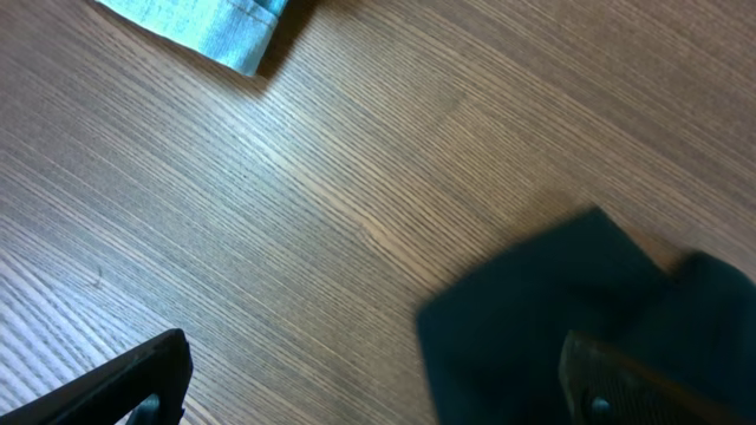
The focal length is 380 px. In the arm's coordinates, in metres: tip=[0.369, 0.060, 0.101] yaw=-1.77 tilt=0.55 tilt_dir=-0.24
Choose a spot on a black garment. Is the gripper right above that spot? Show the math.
Black garment: pixel (575, 281)
Going straight down, the gripper lands at: (371, 294)
Error right in the image ≈ 0.113 m
Error up in the image ≈ 0.007 m
Image right, in the arm's axes = (cos(yaw), sin(yaw)) = (cos(-1.77), sin(-1.77)) = (-0.198, -0.980)
Image up, in the arm's axes = (-sin(yaw), cos(yaw)) = (0.980, -0.198)
Move = error right × image right + error up × image up = 0.113 × (-0.198, -0.980) + 0.007 × (0.980, -0.198) = (-0.016, -0.112) m
Target = tip + move = (0.369, 0.060) + (-0.016, -0.112) = (0.353, -0.052) m
Distance to move = √((-0.016)² + (-0.112)²) = 0.113 m
Lined up (within 0.02 m)? 0.113 ≥ 0.02, so no
